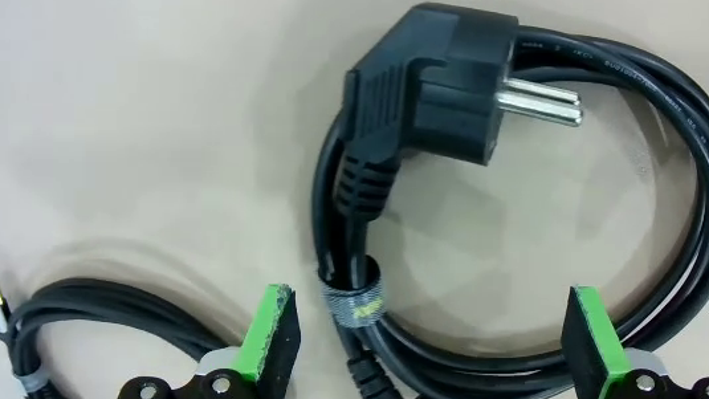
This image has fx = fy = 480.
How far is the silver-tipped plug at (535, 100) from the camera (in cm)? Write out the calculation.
Real size ≈ 1.8 cm
Edge pixels: (497, 92), (582, 110)
Size in the image = √((582 - 497)² + (110 - 92)²) = 87 px
Distance = focal length · real size / size in the image = 480 · 1.8 / 87 = 9.9 cm
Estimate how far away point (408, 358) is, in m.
0.159
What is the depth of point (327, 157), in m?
0.134
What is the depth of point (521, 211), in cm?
15.5
